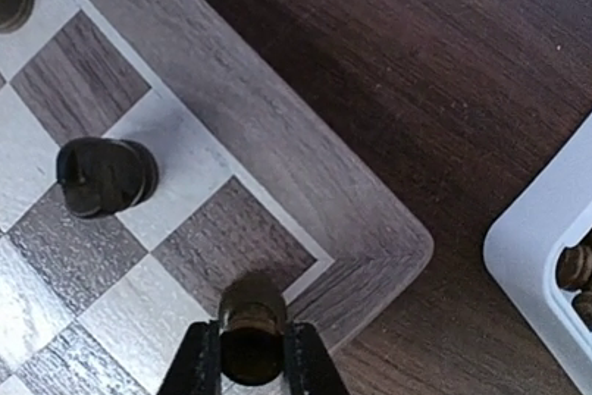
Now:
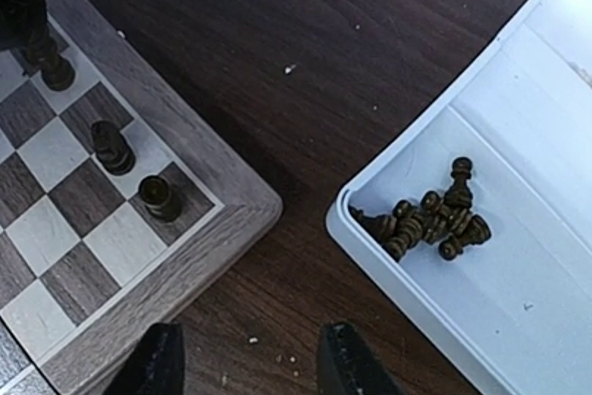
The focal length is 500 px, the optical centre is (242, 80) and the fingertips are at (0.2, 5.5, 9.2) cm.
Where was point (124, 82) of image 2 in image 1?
[127, 12]
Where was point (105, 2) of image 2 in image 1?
out of view
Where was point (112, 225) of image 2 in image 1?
[126, 295]
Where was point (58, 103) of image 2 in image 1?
[6, 57]
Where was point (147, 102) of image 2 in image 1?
[176, 51]
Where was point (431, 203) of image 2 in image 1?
out of view
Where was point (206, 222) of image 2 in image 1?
[301, 291]
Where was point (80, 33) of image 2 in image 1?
out of view
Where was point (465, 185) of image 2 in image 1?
out of view
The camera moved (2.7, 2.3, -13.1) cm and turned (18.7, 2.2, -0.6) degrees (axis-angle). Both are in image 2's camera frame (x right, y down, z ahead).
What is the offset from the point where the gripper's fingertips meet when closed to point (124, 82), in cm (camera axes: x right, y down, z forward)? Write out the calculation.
Same point in image 1: (127, 12)
Lens distortion: small
Without the rotation = (127, 12) rotated by (-18.7, -2.2, 0.6) degrees = (105, 176)
Parallax in y = 176 − 82 = 94 px
Pixels from centre = 176 − 80 = 96 px
Depth = (focal length × move down − pixels from centre × move ahead) / parallax = (500 × 2.3 − 96 × (-13.1)) / 94 = (1150 − (-1257.6)) / 94 = 2407.6 / 94 = 25.6 cm
Right of the camera ≈ -6.2 cm
Down from the camera ≈ 0.1 cm
Offset = (right, down, depth) − fingertips = (-6.2, 0.1, 25.6) − (0.2, 5.5, 9.2) = (-6.4, -5.4, 16.4) cm
Between the fingers? no
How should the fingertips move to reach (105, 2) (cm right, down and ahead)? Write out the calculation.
Same point in image 1: out of view, so can't triangulate
Estimated depth ≈ 31.5 cm
Right of the camera ≈ -8.9 cm
Down from the camera ≈ -5.1 cm
Offset = (right, down, depth) − fingertips = (-8.9, -5.1, 31.5) − (0.2, 5.5, 9.2) = (-9.1, -10.6, 22.3) cm
Between the fingers? no
